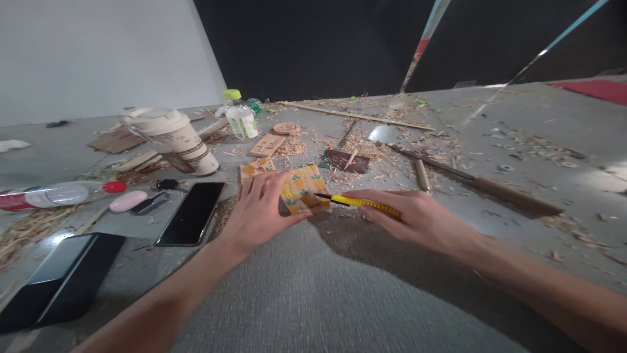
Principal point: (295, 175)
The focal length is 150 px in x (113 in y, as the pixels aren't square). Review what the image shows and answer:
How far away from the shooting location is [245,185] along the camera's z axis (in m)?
0.243

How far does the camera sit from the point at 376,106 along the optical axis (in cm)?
60.6

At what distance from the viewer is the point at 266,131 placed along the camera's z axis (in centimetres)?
51.5

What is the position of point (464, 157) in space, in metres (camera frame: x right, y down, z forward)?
(0.410, -0.059, 0.375)

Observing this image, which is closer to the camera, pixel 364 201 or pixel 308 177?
pixel 364 201

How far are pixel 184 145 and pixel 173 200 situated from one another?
16.8 cm

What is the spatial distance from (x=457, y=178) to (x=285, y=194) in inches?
14.57

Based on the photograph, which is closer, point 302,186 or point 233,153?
point 302,186

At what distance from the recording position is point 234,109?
0.395 meters

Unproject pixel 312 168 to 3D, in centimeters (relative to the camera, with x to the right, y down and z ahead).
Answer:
(3.2, -1.8, 29.0)

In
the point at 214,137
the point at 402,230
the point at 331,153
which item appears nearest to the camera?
the point at 402,230

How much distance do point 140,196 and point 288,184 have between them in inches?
12.94

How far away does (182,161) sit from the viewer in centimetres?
30.6

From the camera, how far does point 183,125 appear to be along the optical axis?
0.887 ft

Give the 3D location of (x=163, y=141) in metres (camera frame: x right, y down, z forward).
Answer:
(-0.225, -0.079, 0.263)

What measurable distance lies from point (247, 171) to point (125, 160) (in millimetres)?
394

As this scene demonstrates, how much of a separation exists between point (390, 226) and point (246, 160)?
360 millimetres

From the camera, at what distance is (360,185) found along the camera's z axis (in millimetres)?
331

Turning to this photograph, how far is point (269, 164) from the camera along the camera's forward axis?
378 millimetres

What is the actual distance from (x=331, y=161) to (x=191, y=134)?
30.9 cm

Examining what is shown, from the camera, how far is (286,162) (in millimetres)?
398

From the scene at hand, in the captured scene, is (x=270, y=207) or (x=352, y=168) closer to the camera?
(x=270, y=207)

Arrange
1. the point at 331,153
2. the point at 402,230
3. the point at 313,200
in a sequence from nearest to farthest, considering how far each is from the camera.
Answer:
the point at 402,230 < the point at 313,200 < the point at 331,153
